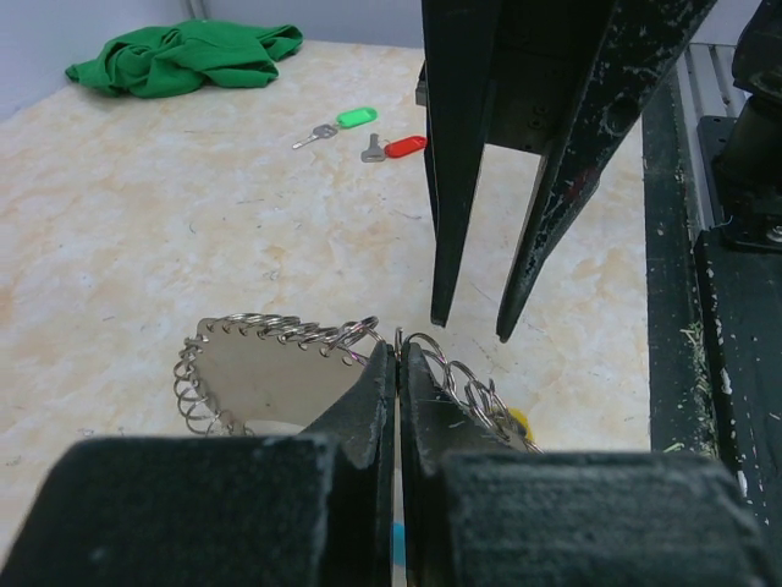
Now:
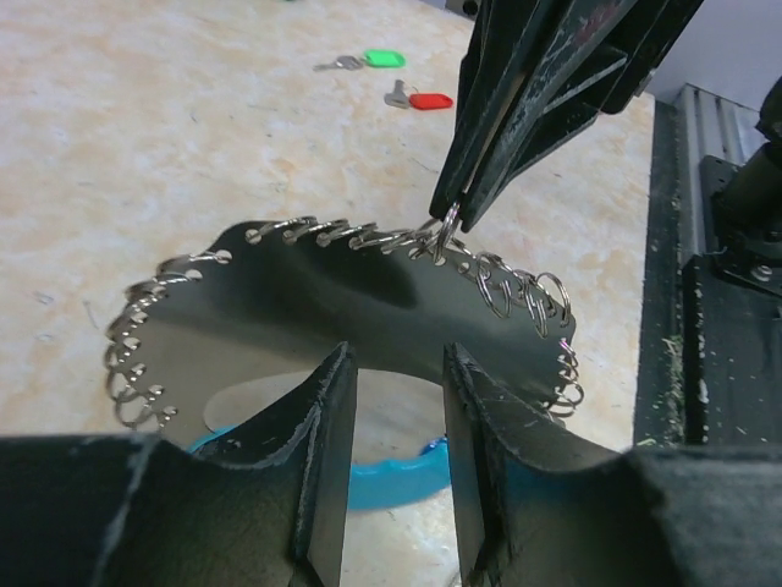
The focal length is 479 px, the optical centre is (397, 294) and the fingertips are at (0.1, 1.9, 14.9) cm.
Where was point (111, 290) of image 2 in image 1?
[139, 411]
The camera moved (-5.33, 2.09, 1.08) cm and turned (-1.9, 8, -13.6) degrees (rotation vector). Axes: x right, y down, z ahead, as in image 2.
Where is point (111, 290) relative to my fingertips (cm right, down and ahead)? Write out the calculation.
In image 1: (139, 411)
Lens distortion: small
Without the rotation = (139, 411) rotated by (1.9, -8, 13.6) degrees = (26, 327)
Shift in x = 26 - 111 = -85 px
Pixels from centre = 26 - 397 = -371 px
Depth = (focal length * move right - pixels from centre * move ahead) / shift = (479 * (-5.33) - (-371) * 1.08) / (-85) = (-2553.07 - (-400.68)) / (-85) = -2152.39 / (-85) = 25.3 cm
Right of the camera = (x - centre x) * depth / focal length = (111 - 397) * 25.3 / 479 = -15.1 cm
Down from the camera = (y - centre y) * depth / focal length = (290 - 294) * 25.3 / 479 = -0.2 cm
Offset = (right, down, depth) - fingertips = (-15.1, -0.2, 25.3) - (0.1, 1.9, 14.9) = (-15.2, -2.1, 10.4) cm
Would the fingertips close on that exact spot? no
